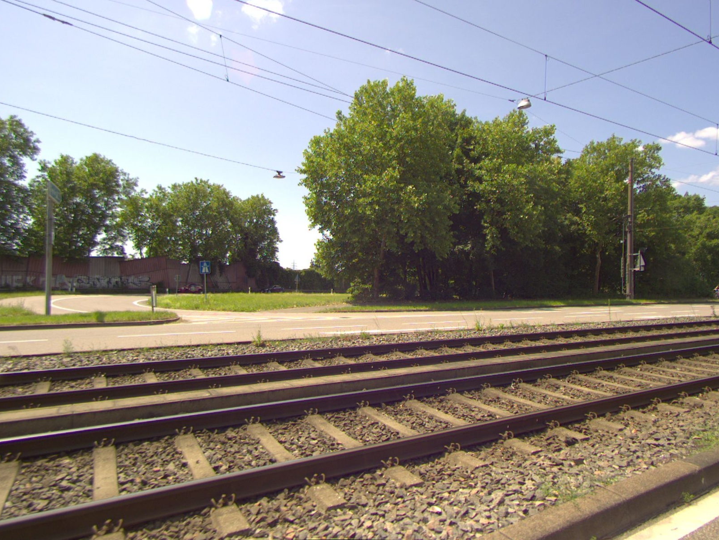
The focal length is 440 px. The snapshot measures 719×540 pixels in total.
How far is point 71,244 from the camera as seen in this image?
53.8 m

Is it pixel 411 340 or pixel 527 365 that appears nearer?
pixel 527 365

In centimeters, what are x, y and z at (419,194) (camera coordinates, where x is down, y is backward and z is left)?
(-452, -2769, -369)

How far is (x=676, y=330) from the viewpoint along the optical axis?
12.4 meters

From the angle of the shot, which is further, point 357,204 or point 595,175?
point 595,175

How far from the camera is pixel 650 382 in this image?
6667mm

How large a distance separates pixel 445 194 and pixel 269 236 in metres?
55.9

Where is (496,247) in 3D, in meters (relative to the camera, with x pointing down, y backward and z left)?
(-1.85, -39.15, -11.92)

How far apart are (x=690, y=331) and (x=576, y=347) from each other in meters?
6.49

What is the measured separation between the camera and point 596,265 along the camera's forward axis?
44522mm

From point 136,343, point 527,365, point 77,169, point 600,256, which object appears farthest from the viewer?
point 77,169

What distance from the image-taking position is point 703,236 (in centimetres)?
5051

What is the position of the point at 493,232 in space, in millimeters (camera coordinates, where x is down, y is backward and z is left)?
(-2750, -34178, -10205)

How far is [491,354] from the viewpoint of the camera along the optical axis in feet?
28.0

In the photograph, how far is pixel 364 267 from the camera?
34.2 m

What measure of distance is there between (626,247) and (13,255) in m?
60.3

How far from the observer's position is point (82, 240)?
167 ft

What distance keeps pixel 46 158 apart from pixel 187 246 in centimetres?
2235

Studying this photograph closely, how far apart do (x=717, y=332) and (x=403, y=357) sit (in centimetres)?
937

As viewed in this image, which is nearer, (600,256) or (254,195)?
(600,256)

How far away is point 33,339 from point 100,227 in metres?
54.4

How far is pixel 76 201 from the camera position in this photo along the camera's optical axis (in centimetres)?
5079

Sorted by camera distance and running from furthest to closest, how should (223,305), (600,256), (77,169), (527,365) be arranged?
(77,169), (600,256), (223,305), (527,365)
